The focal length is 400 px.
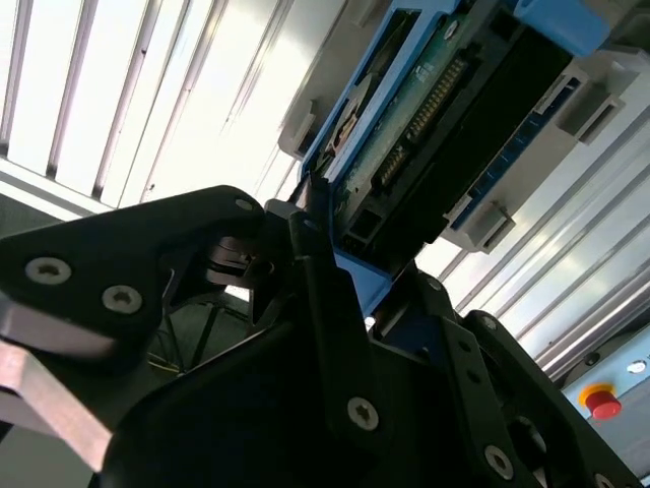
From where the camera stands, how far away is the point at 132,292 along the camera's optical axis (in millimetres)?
70

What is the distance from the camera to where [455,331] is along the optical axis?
0.100 meters

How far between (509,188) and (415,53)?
25.0 cm

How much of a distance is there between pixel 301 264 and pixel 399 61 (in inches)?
3.23

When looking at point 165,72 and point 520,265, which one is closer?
point 165,72

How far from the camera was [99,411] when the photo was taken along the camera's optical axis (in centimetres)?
6.0

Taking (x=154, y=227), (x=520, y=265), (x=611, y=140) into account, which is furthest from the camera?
(x=520, y=265)

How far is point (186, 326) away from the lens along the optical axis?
150.9 centimetres

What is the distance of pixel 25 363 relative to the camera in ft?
0.207

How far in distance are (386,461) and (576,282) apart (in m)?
0.409

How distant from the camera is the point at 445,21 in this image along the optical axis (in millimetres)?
117

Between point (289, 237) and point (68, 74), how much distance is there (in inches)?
11.83

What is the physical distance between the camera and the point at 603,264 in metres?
0.385

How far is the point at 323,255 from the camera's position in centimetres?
10.3

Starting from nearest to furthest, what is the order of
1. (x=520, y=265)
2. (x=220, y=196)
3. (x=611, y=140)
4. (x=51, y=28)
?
(x=220, y=196) → (x=51, y=28) → (x=611, y=140) → (x=520, y=265)

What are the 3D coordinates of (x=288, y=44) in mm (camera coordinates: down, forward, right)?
(-145, 294, -25)

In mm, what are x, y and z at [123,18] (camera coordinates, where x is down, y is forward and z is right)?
(-161, 287, -144)

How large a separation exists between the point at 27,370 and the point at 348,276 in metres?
0.065

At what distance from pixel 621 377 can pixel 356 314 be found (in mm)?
453

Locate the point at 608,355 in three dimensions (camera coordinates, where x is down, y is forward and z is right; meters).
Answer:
(0.114, 0.401, 0.288)

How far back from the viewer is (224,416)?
0.203 ft

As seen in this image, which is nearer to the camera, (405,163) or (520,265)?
(405,163)
